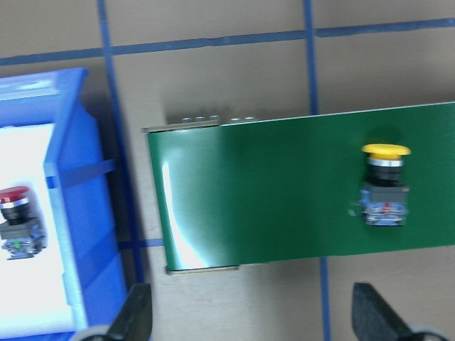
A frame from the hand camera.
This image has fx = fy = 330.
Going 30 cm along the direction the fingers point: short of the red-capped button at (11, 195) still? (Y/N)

N

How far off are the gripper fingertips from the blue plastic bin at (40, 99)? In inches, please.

11.7 in

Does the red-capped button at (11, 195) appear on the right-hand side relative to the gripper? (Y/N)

N

